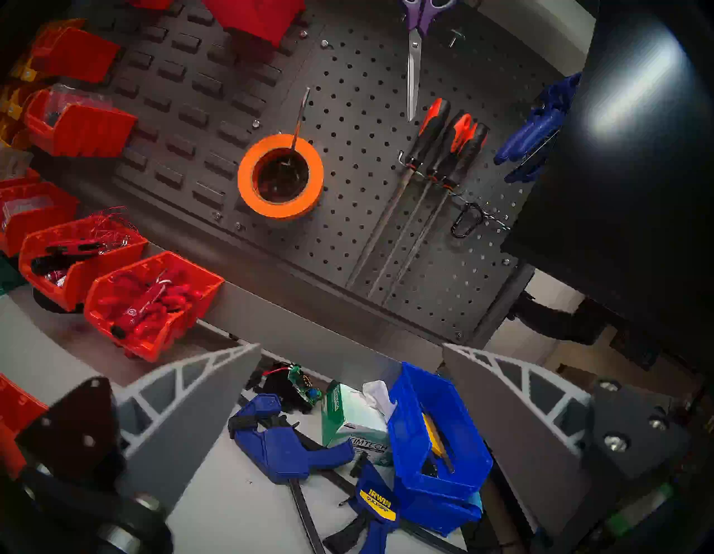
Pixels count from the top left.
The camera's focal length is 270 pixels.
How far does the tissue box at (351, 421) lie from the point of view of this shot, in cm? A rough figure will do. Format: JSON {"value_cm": 39}
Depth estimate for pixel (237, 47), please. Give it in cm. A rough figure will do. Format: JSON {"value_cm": 35}
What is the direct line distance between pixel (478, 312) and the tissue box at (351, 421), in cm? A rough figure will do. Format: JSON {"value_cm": 28}
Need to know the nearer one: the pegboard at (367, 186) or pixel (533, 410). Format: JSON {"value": "pixel (533, 410)"}
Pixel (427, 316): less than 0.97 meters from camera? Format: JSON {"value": true}
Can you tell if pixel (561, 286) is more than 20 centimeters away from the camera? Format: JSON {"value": true}
